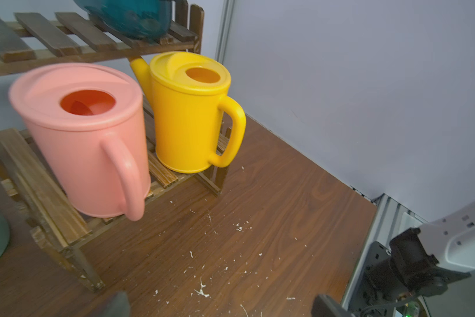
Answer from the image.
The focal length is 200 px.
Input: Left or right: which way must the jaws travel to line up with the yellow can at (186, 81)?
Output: left
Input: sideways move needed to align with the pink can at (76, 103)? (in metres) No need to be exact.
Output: left 0.13 metres
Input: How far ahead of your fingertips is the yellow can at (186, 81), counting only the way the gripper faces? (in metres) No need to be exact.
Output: ~0.18 metres
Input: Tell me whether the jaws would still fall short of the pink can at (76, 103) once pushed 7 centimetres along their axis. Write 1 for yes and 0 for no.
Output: 1
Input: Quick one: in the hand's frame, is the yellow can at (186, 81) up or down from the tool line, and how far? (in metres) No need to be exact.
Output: up 0.08 metres
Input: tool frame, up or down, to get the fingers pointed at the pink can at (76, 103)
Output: up
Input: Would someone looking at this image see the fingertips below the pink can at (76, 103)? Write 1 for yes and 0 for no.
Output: 1
